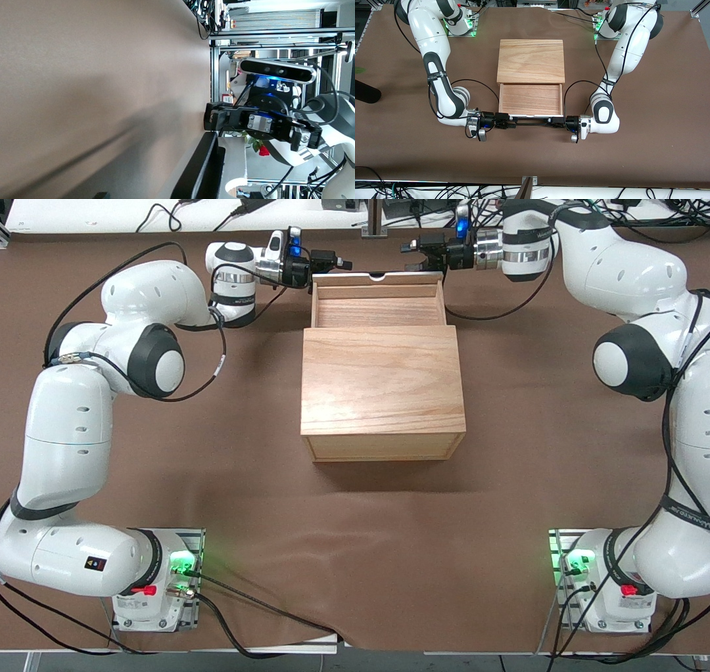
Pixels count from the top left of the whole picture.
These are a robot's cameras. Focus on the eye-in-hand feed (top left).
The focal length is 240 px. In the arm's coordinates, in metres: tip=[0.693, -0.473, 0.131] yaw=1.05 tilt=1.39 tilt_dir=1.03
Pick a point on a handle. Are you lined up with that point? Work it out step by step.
Handle: pixel (195, 193)
Going straight down, the gripper lands at: (17, 184)
Offset right in the image ~ -0.019 m (as if seen from straight overhead; perspective puts the point's pixel right of the landing spot)
Offset up in the image ~ 0.012 m (as if seen from straight overhead; perspective puts the point's pixel below the landing spot)
Image right, in the arm's axes = (cos(yaw), sin(yaw)) = (cos(1.05), sin(1.05)) = (0.498, 0.867)
Image up, in the arm's axes = (-sin(yaw), cos(yaw)) = (-0.867, 0.498)
Move = offset right * image right + offset up * image up = -0.019 * (0.498, 0.867) + 0.012 * (-0.867, 0.498) = (-0.020, -0.010) m
Target = tip + move = (0.693, -0.473) + (-0.020, -0.010) = (0.673, -0.483) m
Length of the move = sqrt((-0.020)**2 + (-0.010)**2) = 0.022 m
Lined up (within 0.02 m)? 0.022 >= 0.02, so no
